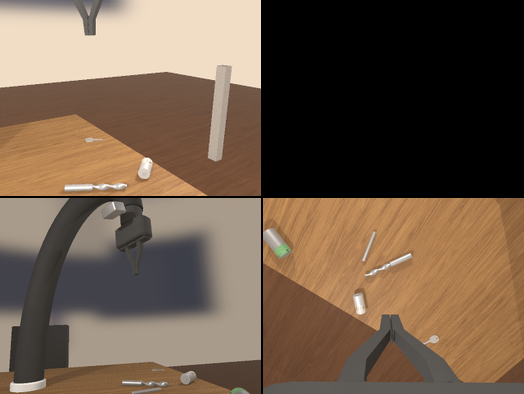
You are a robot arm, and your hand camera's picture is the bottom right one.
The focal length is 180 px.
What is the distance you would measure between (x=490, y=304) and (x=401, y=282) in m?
0.242

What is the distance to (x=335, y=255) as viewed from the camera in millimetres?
437

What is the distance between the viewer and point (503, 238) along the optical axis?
43.9 cm

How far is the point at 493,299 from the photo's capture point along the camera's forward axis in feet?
1.618

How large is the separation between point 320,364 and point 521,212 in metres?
1.416

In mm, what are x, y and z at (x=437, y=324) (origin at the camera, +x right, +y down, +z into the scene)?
(119, 79, 514)

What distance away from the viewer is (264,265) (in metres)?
1.060

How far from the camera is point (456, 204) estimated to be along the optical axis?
16.11 inches

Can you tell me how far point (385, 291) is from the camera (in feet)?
1.557

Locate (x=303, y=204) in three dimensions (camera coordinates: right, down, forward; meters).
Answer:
(-0.201, -0.203, 0.395)

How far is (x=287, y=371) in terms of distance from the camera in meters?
1.347

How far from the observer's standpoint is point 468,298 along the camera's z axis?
490 millimetres

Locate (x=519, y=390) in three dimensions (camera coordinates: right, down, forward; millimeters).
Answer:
(42, 31, 64)

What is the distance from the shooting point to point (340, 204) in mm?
399
